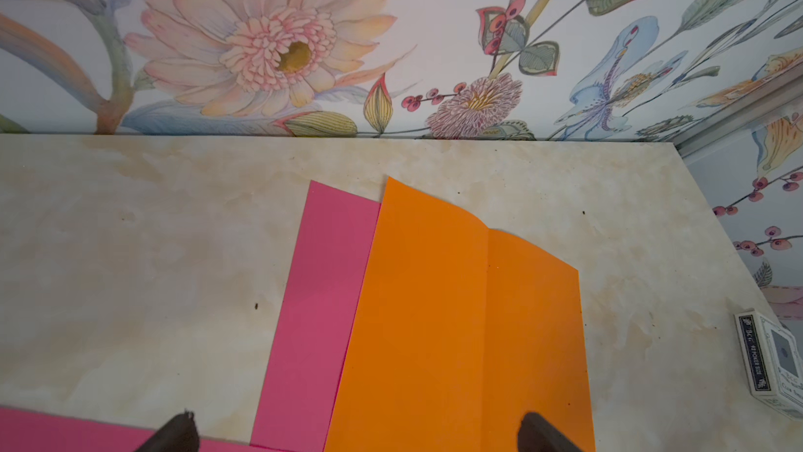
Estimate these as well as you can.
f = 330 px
Looking at the pink sheet seen at <339, 219>, how wide is it? Reply in plain English.
To fit around the pink sheet seen at <339, 219>, the fingers should spread 4.6 cm.
Kindly provide the distance between the orange sheet seen at <466, 351> and the pink sheet seen at <339, 219>. Reply in plain English.
In the real scene, the orange sheet seen at <466, 351> and the pink sheet seen at <339, 219> are separated by 13.0 cm, point to point.
distance from camera to the orange sheet seen at <466, 351>? Reply in plain English.
The z-distance from the camera to the orange sheet seen at <466, 351> is 24.0 cm.
